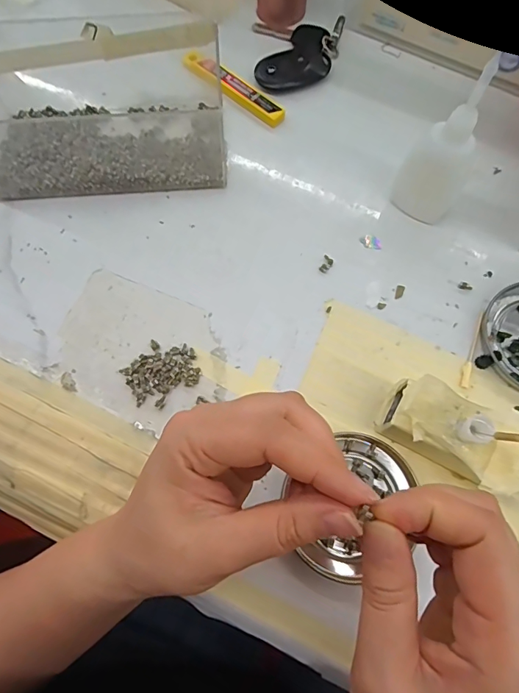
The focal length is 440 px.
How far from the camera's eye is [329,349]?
0.290 m

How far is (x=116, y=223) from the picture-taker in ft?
1.056

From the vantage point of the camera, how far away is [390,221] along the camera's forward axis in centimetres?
32.2

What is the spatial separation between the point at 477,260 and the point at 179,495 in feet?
0.861

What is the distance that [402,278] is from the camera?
0.307 m

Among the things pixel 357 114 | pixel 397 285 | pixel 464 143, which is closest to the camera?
pixel 464 143

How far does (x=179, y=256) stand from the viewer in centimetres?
31.6

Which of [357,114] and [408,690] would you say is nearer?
[408,690]

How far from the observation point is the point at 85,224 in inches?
12.76

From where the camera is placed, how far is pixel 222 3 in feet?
1.222

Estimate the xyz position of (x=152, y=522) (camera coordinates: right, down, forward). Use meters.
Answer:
(-0.043, 0.071, 0.177)

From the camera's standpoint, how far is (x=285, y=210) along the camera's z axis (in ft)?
1.074

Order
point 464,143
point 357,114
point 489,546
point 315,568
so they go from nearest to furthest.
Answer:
point 489,546 → point 315,568 → point 464,143 → point 357,114

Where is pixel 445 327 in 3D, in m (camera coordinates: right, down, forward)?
(0.126, -0.013, 0.296)

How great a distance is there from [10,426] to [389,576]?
0.753 feet

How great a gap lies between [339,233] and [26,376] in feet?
0.776

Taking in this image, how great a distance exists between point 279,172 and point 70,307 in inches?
7.28

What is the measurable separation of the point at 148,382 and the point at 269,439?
0.135m

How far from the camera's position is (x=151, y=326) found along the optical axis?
0.295 m

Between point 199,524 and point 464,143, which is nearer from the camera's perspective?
point 199,524

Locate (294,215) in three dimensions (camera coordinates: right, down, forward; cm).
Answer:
(2.6, -9.8, 32.5)

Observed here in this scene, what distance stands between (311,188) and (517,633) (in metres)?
0.290

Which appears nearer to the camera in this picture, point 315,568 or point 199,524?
point 199,524
